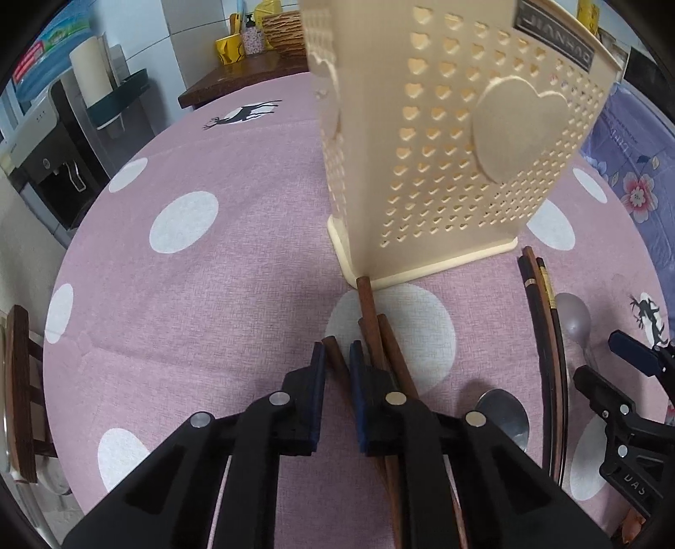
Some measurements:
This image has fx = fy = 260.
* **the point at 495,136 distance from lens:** 65 mm
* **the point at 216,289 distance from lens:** 149 mm
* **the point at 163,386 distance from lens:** 119 mm
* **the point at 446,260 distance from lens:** 144 mm
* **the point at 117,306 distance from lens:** 145 mm
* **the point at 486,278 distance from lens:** 144 mm
